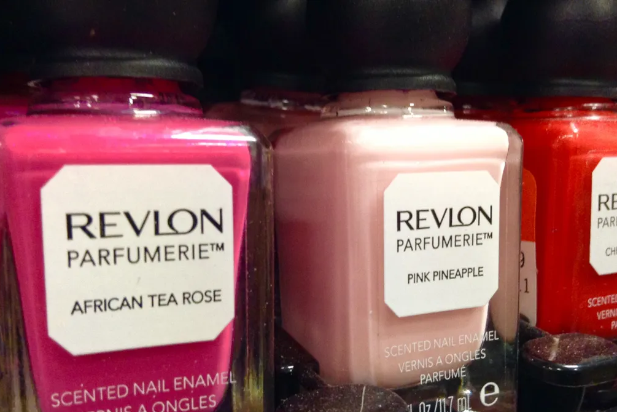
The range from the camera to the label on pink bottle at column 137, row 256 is 10 centimetres.
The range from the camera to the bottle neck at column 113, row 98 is 11 centimetres.
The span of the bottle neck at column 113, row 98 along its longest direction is 2 centimetres.
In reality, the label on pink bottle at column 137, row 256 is 2 centimetres wide.
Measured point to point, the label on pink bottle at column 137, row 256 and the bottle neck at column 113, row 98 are 2 centimetres apart.
